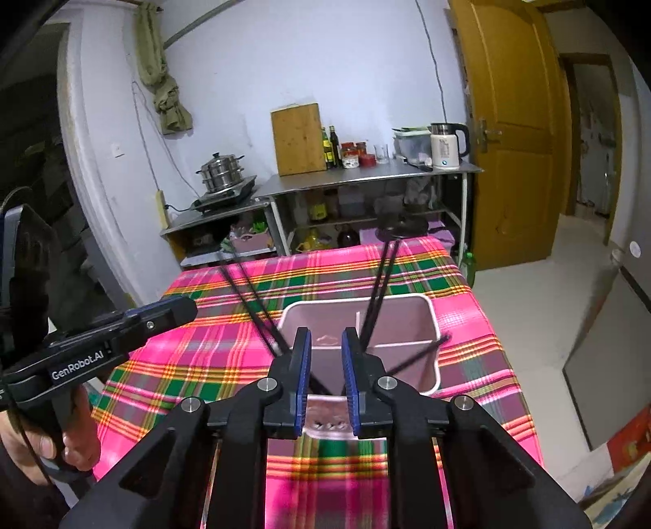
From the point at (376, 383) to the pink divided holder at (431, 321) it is 15.7cm.
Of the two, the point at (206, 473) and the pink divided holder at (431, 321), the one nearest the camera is the point at (206, 473).
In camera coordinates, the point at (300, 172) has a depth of 149.5cm.
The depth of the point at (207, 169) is 124.8cm.
